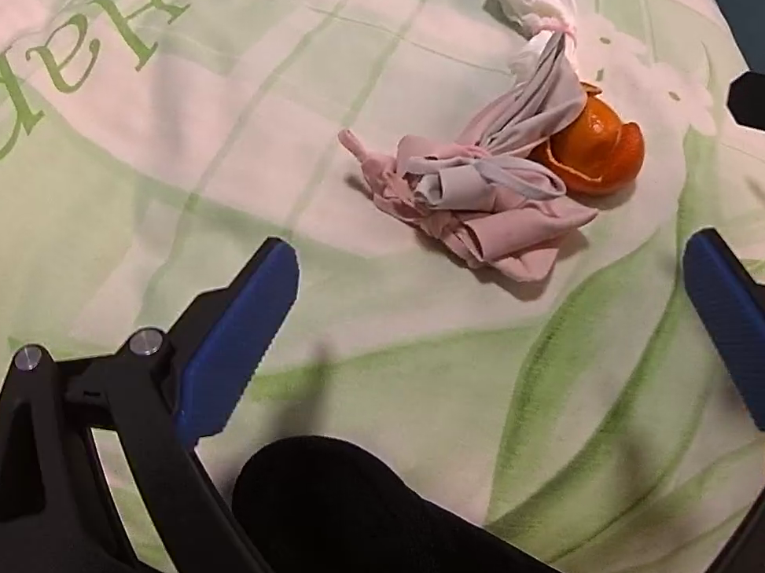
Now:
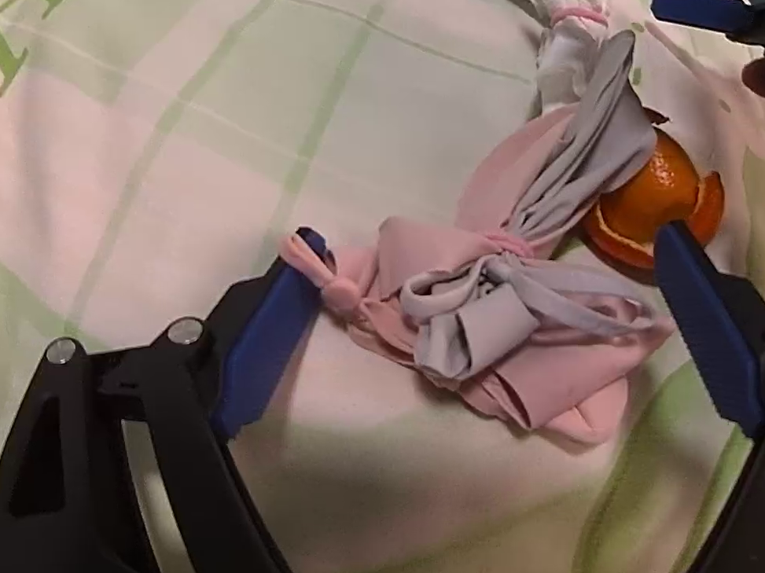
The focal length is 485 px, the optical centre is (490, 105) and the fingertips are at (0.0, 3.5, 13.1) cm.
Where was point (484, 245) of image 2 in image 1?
[463, 151]
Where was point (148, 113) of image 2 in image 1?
[254, 80]
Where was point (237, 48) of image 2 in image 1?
[309, 47]
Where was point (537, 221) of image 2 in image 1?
[499, 142]
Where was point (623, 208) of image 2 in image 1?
[567, 147]
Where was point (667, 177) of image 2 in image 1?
[599, 127]
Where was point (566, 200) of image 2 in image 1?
[518, 130]
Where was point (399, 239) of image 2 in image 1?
[410, 146]
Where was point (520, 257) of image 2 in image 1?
[485, 160]
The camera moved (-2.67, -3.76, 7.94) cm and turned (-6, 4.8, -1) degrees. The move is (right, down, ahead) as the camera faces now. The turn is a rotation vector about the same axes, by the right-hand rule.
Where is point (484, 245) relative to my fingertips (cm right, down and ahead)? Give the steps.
In image 1: (463, 151)
Lens distortion: small
Without the rotation = (463, 151) rotated by (6, -4.8, 1) degrees = (422, 99)
Shift in y = 99 − 245 = -146 px
Pixels from centre = 99 − 105 = -6 px
Depth = (focal length × move down − pixels from centre × move ahead) ÷ shift = (485 × (-3.76) − (-6) × 7.94) ÷ (-146) = (-1823.6 − (-47.64)) ÷ (-146) = -1775.96 ÷ (-146) = 12.2 cm
Right of the camera = (x − centre x) × depth ÷ focal length = (484 − 490) × 12.2 ÷ 485 = -0.2 cm
Down from the camera = (y − centre y) × depth ÷ focal length = (245 − 105) × 12.2 ÷ 485 = 3.5 cm
From the fingertips = (right, down, depth) − fingertips = (-0.2, 3.5, 12.2) − (0.0, 3.5, 13.1) = (-0.2, 0.0, -0.9) cm
Would closing now pinch that exact spot? yes
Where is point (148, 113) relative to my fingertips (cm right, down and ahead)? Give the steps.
In image 1: (254, 80)
Lens distortion: noticeable, but triangulation still works here
Without the rotation = (254, 80) rotated by (6, -4.8, 1) degrees = (199, 21)
Shift in y = 21 − 113 = -92 px
Pixels from centre = 21 − 105 = -84 px
Depth = (focal length × move down − pixels from centre × move ahead) ÷ shift = (485 × (-3.76) − (-84) × 7.94) ÷ (-92) = (-1823.6 − (-666.96)) ÷ (-92) = -1156.64 ÷ (-92) = 12.6 cm
Right of the camera ≈ -10.9 cm
Down from the camera ≈ 0.3 cm
From the fingertips = (right, down, depth) − fingertips = (-10.9, 0.3, 12.6) − (0.0, 3.5, 13.1) = (-10.9, -3.2, -0.5) cm
Would closing now pinch that exact spot? no
